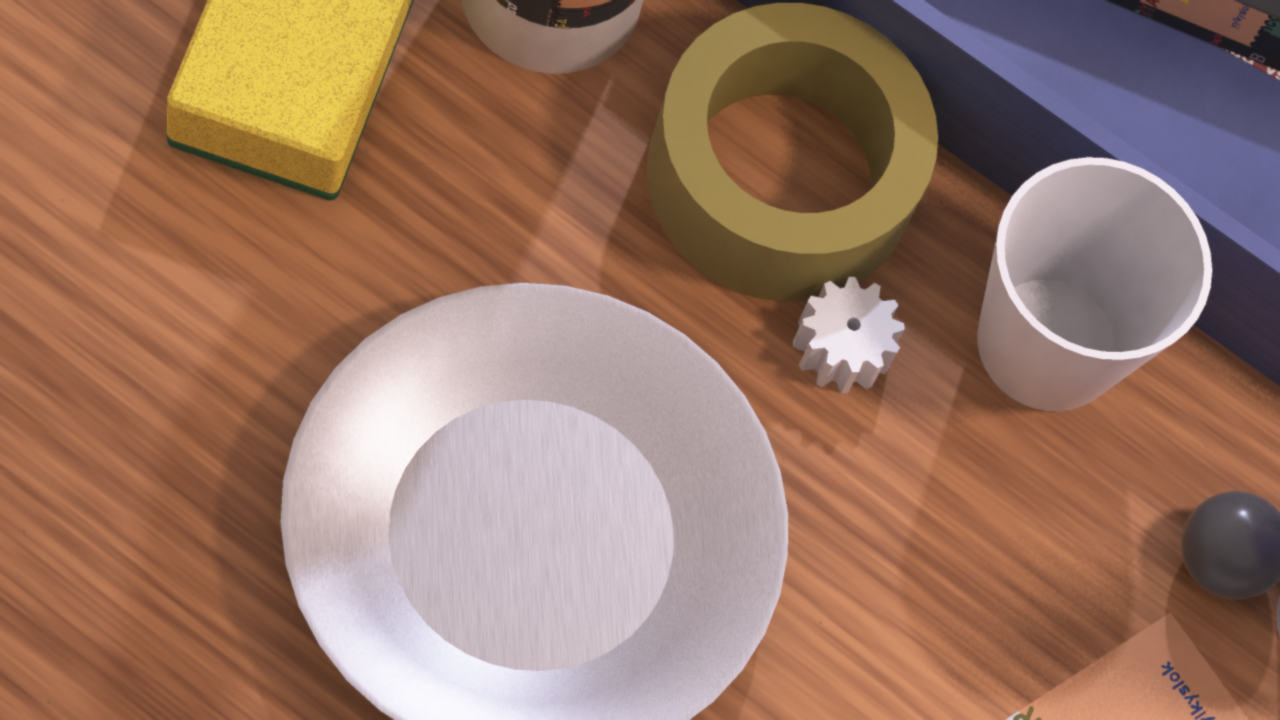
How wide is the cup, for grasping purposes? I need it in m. 0.10
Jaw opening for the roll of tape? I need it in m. 0.11
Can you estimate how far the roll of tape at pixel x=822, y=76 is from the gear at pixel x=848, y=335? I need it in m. 0.11
